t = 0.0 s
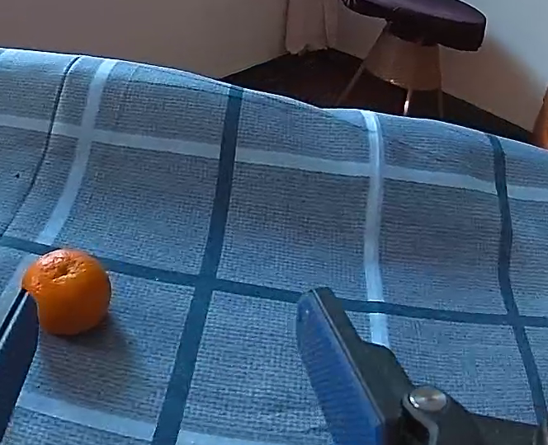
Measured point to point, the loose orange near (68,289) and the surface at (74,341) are 32 mm apart.
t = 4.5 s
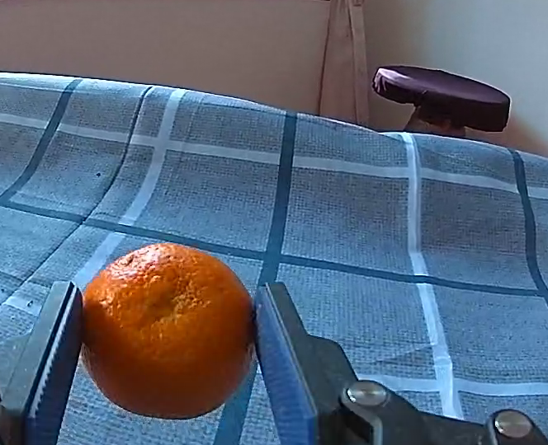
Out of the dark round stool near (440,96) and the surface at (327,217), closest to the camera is the surface at (327,217).
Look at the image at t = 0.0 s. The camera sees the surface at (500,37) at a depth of 2112 mm.
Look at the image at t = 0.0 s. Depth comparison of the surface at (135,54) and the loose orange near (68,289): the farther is the surface at (135,54).
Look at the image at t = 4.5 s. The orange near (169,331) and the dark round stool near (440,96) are 1956 mm apart.
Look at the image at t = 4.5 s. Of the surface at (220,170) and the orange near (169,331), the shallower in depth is the orange near (169,331).
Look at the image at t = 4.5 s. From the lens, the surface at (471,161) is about 405 mm away.
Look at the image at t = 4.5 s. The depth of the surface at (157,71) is 1596 mm.
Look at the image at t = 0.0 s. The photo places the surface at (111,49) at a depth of 1513 mm.
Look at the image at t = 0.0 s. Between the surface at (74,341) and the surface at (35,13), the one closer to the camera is the surface at (74,341).
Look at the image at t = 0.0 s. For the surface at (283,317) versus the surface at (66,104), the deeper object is the surface at (66,104).
